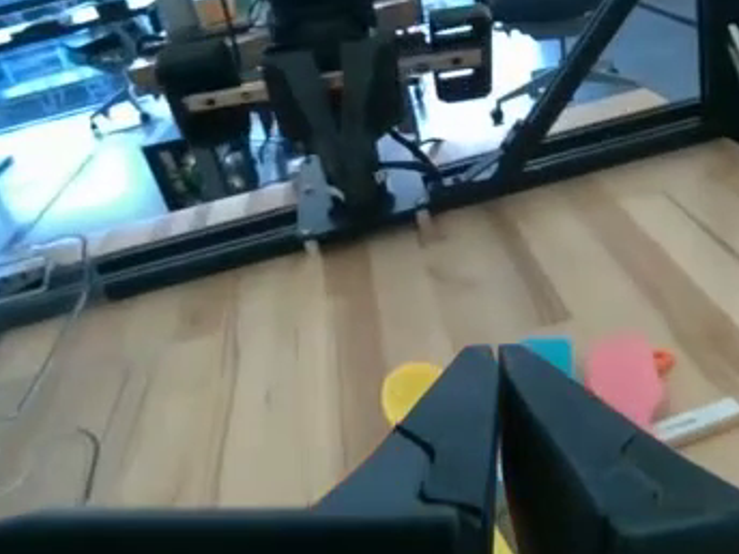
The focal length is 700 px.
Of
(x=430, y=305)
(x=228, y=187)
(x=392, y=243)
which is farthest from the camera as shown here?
(x=228, y=187)

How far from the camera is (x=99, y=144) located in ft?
13.773

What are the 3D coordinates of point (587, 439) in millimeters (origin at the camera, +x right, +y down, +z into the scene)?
(23, 17, 71)

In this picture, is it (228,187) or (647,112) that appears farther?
(228,187)

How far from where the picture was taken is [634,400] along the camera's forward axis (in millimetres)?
372

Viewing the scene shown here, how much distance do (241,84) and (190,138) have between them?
4.7 centimetres

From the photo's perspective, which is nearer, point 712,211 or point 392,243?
point 712,211

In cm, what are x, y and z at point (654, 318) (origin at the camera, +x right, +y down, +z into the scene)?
(18.9, 2.8, 44.6)

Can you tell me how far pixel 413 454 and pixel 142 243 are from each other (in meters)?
0.704

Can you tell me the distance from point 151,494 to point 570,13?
262.5cm

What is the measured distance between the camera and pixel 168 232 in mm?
758

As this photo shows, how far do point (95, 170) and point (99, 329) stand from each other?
3.445 m

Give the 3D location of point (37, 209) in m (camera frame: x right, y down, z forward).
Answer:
(-1.583, -0.329, 3.480)

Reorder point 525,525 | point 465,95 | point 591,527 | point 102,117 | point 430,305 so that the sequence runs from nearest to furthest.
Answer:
point 591,527 < point 525,525 < point 465,95 < point 430,305 < point 102,117

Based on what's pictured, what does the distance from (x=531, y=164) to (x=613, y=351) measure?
0.300 m

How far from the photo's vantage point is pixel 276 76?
1.223ft

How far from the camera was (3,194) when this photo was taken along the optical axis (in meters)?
3.826

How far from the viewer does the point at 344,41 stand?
0.372 m

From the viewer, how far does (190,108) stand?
401mm

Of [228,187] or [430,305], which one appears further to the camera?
[228,187]

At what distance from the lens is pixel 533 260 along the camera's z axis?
0.550 metres

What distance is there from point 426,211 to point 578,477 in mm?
586

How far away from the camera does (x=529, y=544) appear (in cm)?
8.2
